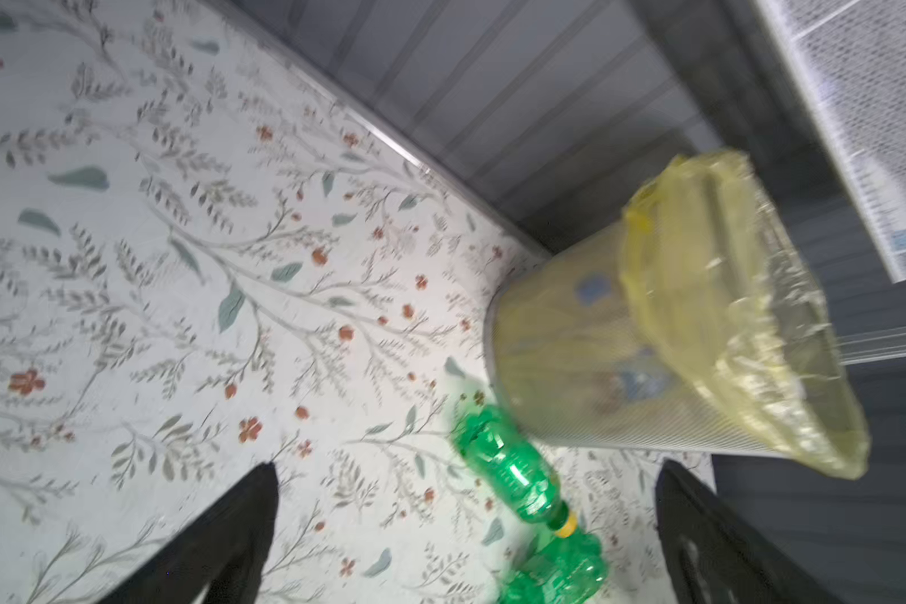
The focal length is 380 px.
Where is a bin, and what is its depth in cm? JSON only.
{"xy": [663, 340], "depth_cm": 28.3}
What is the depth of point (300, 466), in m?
0.306
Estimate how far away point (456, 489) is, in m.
0.386
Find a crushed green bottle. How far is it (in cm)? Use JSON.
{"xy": [561, 576], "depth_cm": 37.5}
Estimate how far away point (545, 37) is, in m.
0.396
